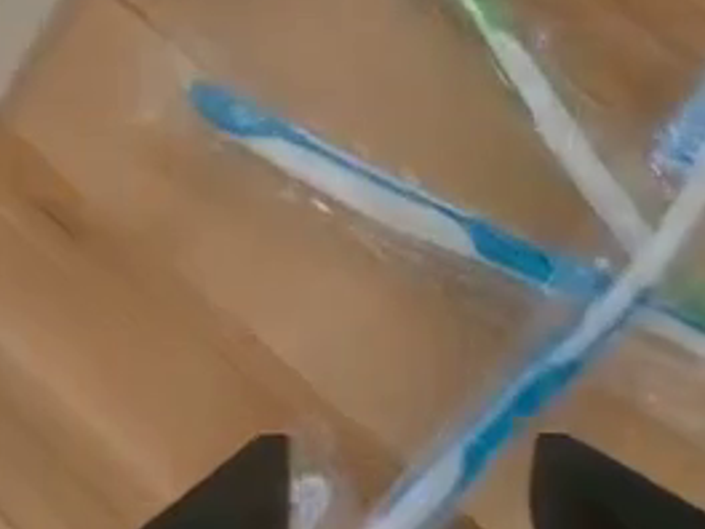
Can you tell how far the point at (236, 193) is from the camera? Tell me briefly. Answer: Maybe 21.5 cm.
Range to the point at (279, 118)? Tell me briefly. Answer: It's about 21.4 cm away.
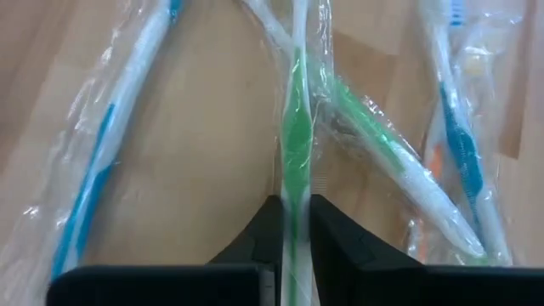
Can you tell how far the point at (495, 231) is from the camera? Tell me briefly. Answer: Maybe 12.2 cm.
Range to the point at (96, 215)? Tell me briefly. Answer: It's about 9.3 cm away.
